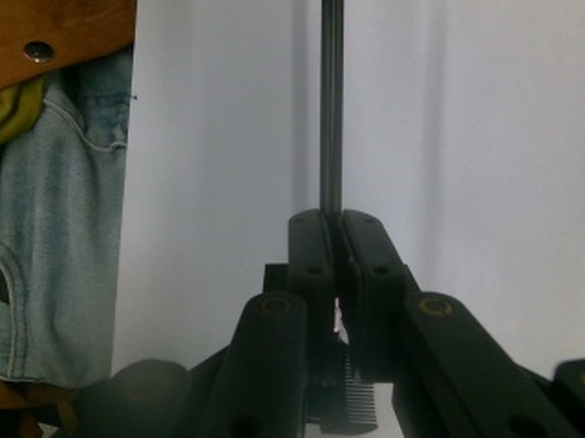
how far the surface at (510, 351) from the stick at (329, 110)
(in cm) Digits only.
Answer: 11.4
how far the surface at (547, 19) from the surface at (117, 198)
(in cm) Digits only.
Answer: 24.2
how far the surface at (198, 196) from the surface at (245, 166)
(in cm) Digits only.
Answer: 2.4
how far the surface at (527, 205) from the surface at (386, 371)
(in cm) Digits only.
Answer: 10.6
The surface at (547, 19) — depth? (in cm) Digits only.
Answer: 14.9
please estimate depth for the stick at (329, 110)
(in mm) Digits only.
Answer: 122
